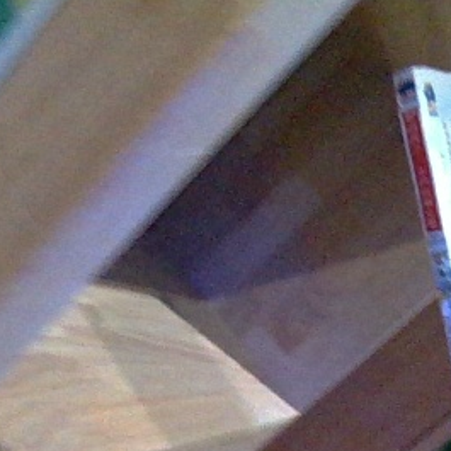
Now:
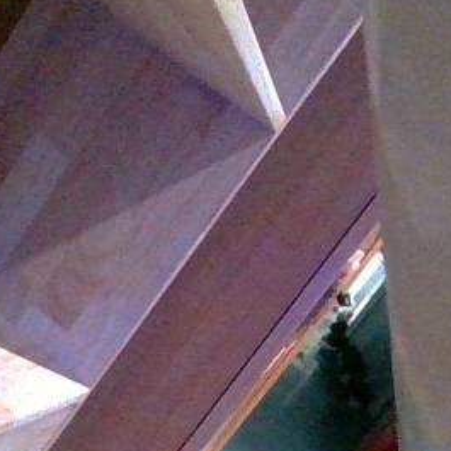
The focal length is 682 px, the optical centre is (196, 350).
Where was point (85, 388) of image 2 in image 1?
[297, 412]
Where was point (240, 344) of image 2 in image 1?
[446, 403]
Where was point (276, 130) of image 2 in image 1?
out of view
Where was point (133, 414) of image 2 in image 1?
[326, 446]
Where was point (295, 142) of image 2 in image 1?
out of view
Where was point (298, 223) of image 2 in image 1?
out of view
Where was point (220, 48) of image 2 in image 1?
out of view
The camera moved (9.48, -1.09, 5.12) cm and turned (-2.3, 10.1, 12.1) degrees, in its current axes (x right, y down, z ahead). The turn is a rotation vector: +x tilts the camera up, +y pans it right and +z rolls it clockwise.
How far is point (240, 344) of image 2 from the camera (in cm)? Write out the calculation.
Same point in image 1: (446, 403)
Lens distortion: small
Without the rotation = (446, 403) rotated by (2.3, -10.1, -12.1) degrees = (320, 335)
Shift in x = 320 - 240 = 80 px
Pixels from centre = 320 - 196 = 124 px
Depth = (focal length * move right - pixels from centre * move ahead) / shift = (682 * 9.48 - 124 * 5.12) / 80 = (6465.36 - 634.88) / 80 = 5830.48 / 80 = 72.9 cm
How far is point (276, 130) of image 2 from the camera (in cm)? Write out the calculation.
Same point in image 1: out of view, so can't triangulate
Estimated depth ≈ 63.5 cm
